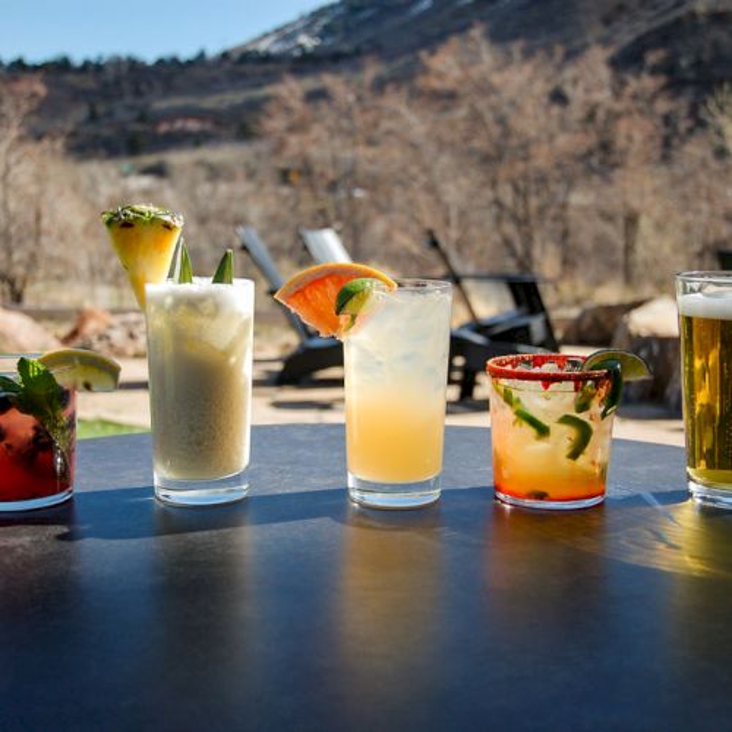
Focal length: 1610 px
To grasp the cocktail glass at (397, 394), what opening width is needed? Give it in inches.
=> 2.6 inches.
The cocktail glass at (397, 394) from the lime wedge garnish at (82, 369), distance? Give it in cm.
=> 21.3 centimetres.
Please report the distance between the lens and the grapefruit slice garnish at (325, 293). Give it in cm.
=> 108.3 centimetres.
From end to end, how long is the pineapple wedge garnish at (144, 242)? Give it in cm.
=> 6.9 centimetres.
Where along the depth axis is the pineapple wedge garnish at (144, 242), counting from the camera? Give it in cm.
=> 106.8 centimetres.
